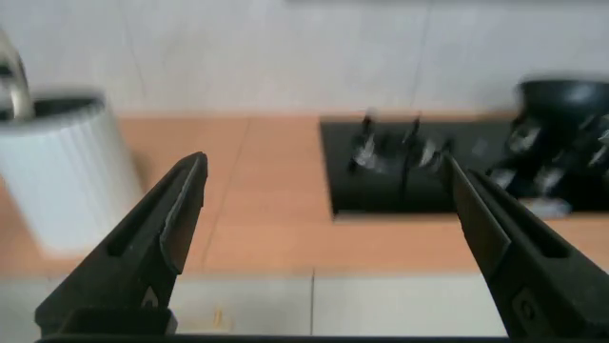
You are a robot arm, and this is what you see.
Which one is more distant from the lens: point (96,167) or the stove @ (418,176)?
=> The stove @ (418,176) is further away.
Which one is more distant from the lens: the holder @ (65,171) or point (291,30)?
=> Point (291,30) is further away.
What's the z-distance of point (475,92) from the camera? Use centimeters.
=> It's roughly 93.0 cm from the lens.
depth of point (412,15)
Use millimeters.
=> I'd estimate 802 mm.
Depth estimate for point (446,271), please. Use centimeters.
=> I'd estimate 45.8 cm.
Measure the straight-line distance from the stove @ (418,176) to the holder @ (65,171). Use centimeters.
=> Roughly 57.4 cm.
